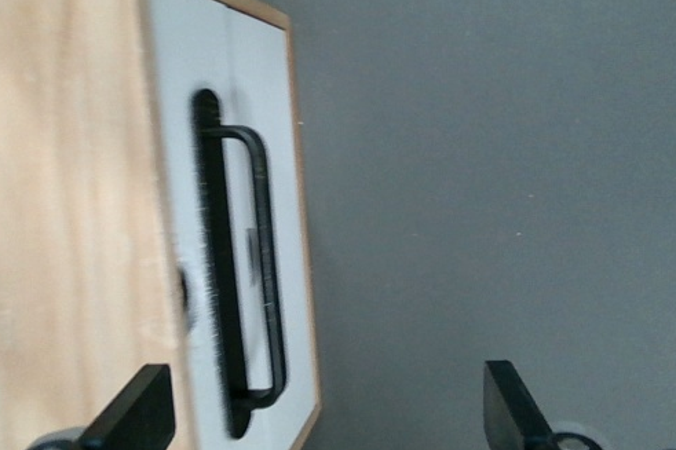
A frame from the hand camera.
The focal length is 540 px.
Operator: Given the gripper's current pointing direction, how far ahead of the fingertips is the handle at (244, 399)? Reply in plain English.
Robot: To be level with the handle at (244, 399), the gripper must still advance 144 mm.
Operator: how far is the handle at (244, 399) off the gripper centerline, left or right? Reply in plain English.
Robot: To line the gripper up with the handle at (244, 399), it needs to move 60 mm to the left.
